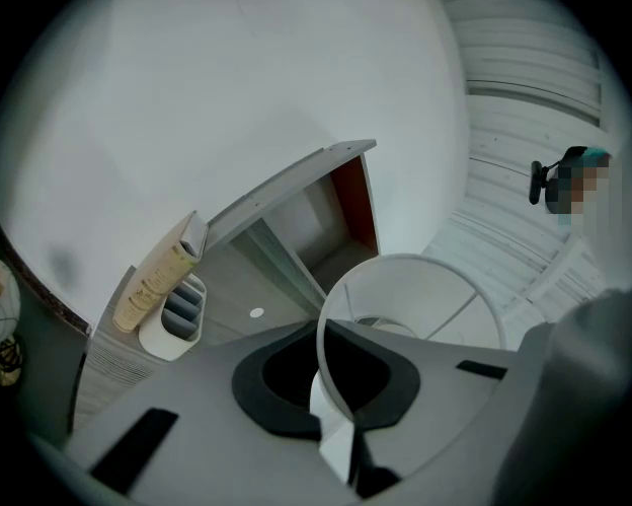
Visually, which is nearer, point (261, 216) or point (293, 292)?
point (261, 216)

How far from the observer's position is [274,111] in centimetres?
24.9

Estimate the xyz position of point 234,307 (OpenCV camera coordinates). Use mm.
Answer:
(-259, 176, 440)

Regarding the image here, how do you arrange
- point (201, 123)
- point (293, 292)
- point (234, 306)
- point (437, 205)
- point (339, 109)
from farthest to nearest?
1. point (437, 205)
2. point (293, 292)
3. point (234, 306)
4. point (339, 109)
5. point (201, 123)

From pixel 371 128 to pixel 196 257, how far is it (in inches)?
21.91

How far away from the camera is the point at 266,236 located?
37.8 cm

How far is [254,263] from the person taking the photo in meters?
0.404

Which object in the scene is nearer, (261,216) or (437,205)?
(261,216)

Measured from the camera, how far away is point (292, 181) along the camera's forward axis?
0.822 feet

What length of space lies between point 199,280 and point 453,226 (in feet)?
9.905

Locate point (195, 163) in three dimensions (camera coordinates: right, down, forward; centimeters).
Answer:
(-23.7, -17.4, 22.8)

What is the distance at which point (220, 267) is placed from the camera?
0.355 m

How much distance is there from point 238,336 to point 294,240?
1.421 feet

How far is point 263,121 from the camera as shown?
0.251 m

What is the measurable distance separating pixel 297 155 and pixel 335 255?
33.7 centimetres

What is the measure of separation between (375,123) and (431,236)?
3.891 ft

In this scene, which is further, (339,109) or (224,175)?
(339,109)

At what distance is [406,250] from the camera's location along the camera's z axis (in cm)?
94.3

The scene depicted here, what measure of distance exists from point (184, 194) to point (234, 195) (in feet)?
0.345

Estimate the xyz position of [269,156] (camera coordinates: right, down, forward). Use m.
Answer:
(-0.103, -0.213, 0.297)

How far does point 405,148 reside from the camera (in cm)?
49.4

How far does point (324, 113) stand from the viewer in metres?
0.299

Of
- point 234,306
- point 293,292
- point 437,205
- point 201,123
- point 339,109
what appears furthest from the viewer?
point 437,205
